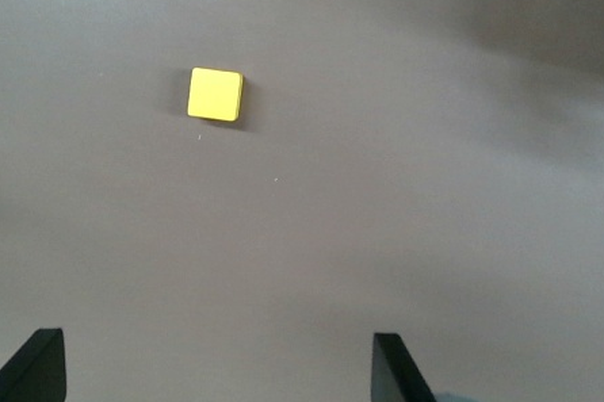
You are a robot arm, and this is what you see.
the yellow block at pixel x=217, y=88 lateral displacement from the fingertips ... Left by 0.027 metres.
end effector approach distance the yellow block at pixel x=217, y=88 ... 0.385 metres.
